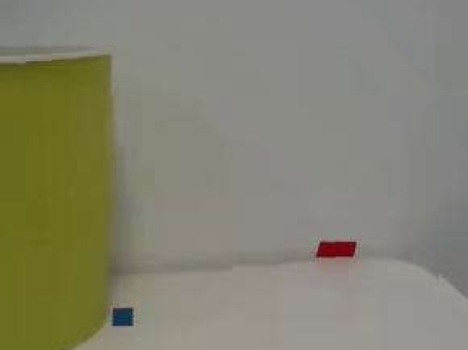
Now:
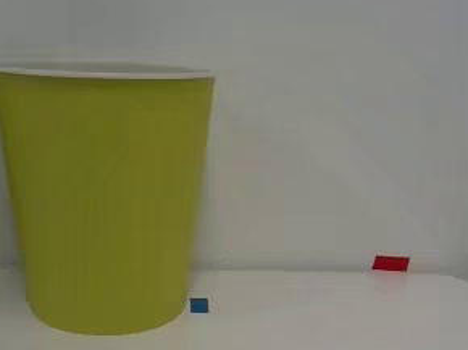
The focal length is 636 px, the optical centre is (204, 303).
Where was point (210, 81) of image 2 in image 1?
[106, 58]
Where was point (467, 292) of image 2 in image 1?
[420, 275]
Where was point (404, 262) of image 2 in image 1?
[350, 247]
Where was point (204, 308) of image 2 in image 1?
[128, 321]
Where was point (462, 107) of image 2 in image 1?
[400, 73]
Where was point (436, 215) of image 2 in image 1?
[381, 193]
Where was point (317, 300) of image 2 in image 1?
[257, 299]
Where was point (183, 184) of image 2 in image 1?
[86, 182]
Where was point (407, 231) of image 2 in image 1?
[351, 213]
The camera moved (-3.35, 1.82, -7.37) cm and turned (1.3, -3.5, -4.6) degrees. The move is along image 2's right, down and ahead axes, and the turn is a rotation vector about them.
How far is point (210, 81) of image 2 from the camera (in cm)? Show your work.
Match in image 1: (106, 58)
Lens distortion: small
With the camera's turn undone = (106, 58) rotated by (-1.3, 3.5, 4.6) degrees = (165, 71)
Shift in x = 165 - 210 = -45 px
Pixels from centre = 165 - 204 = -39 px
Depth = (focal length * move right - pixels from centre * move ahead) / shift = (636 * (-3.35) - (-39) * (-7.37)) / (-45) = (-2130.6 - 287.43) / (-45) = -2418.03 / (-45) = 53.7 cm
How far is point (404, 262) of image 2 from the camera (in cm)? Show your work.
Match in image 1: (350, 247)
Lens distortion: small
With the camera's turn undone = (350, 247) rotated by (-1.3, 3.5, 4.6) degrees = (395, 274)
Shift in y = 274 - 262 = 12 px
Pixels from centre = 274 - 303 = -29 px
Depth = (focal length * move down - pixels from centre * move ahead) / shift = (636 * 1.82 - (-29) * (-7.37)) / 12 = (1157.52 - 213.73) / 12 = 943.79 / 12 = 78.6 cm
